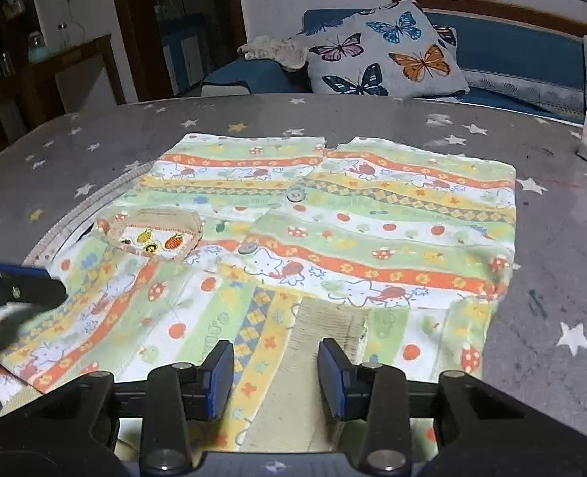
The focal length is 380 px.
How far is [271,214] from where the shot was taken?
27.1 cm

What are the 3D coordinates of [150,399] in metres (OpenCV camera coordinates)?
(-0.032, 0.036, 0.074)

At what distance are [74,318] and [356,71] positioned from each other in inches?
53.13

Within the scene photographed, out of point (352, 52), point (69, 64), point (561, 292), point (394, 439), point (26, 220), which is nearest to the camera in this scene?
point (394, 439)

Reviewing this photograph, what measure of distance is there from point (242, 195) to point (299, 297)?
0.471 feet

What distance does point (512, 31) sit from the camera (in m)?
1.287

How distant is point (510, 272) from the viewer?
0.186 meters

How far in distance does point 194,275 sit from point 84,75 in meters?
2.758

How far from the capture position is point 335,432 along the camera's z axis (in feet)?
0.441

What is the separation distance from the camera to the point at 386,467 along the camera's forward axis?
5.3 centimetres

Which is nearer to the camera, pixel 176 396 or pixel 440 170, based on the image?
pixel 176 396

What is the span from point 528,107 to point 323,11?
103.2 cm

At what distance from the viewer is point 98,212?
31.7 centimetres

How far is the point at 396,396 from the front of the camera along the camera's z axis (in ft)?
0.259

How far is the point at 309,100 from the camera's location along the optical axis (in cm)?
48.6

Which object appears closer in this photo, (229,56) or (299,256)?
(299,256)

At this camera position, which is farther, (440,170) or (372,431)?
(440,170)

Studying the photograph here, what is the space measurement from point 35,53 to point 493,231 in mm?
2894

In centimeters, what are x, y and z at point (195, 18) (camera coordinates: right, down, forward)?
(-86.5, -202.1, 295.1)

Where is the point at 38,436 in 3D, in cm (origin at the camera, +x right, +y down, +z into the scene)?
(-4.6, 3.6, 5.0)

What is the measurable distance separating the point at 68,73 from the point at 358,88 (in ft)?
7.257

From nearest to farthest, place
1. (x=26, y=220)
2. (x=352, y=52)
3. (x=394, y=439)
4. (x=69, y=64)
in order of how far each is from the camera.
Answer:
1. (x=394, y=439)
2. (x=26, y=220)
3. (x=352, y=52)
4. (x=69, y=64)

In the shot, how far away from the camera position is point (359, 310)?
0.574ft
